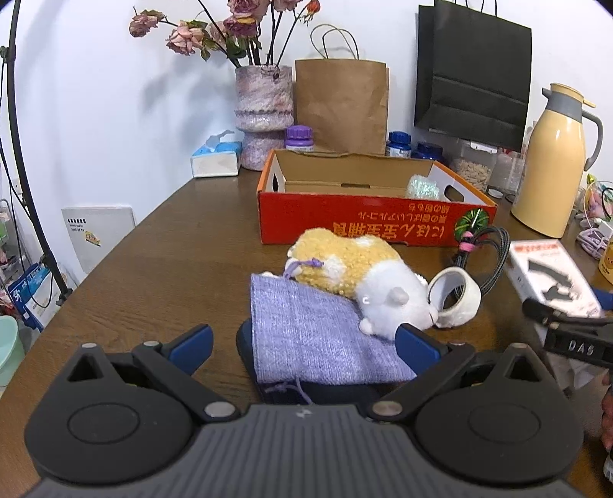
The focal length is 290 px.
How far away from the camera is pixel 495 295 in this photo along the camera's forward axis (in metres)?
0.282

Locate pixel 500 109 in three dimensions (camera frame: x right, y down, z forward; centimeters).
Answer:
(43.6, -32.7, 46.6)

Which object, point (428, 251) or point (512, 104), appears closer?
point (428, 251)

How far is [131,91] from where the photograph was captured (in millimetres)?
619

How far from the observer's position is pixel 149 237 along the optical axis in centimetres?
37.1

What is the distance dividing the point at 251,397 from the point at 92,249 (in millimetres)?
1132

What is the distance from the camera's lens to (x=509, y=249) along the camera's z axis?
0.235 m

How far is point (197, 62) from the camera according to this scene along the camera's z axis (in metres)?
0.581

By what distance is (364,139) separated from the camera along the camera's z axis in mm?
587

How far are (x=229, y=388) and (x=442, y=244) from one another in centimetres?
32.2

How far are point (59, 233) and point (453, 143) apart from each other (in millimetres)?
1491

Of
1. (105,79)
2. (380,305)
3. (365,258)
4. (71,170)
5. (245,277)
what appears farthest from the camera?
(71,170)

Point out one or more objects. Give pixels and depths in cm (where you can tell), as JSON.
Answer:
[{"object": "cup", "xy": [607, 264]}, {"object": "tape roll", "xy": [458, 295], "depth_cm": 23.2}, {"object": "red cardboard box", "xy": [368, 222], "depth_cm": 34.1}, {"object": "plush hamster", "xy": [356, 276], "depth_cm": 23.6}, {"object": "lilac knit pouch", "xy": [314, 337], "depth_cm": 18.4}]

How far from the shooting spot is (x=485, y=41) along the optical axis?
393mm

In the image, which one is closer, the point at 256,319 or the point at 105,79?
the point at 256,319

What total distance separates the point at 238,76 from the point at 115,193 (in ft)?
1.993

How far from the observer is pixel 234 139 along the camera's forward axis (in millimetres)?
668

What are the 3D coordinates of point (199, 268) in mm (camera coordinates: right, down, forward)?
(-122, 14, 315)
